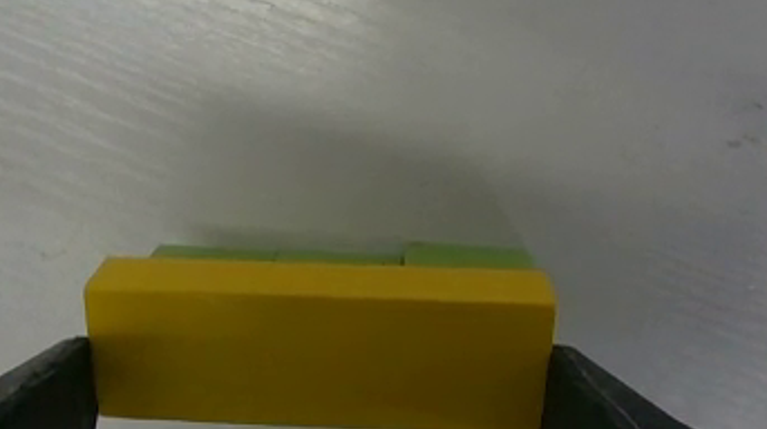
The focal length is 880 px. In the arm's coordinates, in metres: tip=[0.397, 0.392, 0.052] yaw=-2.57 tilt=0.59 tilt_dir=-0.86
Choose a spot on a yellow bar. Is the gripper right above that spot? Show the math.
Yellow bar: pixel (200, 338)
Where the gripper would land: (316, 365)
Error right in the image ≈ -0.017 m
Error up in the image ≈ 0.007 m
Image right, in the arm's axes = (cos(yaw), sin(yaw)) = (cos(-2.57), sin(-2.57)) = (-0.841, -0.541)
Image up, in the arm's axes = (-sin(yaw), cos(yaw)) = (0.541, -0.841)
Move = error right × image right + error up × image up = -0.017 × (-0.841, -0.541) + 0.007 × (0.541, -0.841) = (0.018, 0.003) m
New position = tip + move = (0.397, 0.392) + (0.018, 0.003) = (0.415, 0.395) m
Distance to move = √(0.018² + 0.003²) = 0.018 m
Lined up (within 0.02 m)? 0.018 < 0.02, so yes
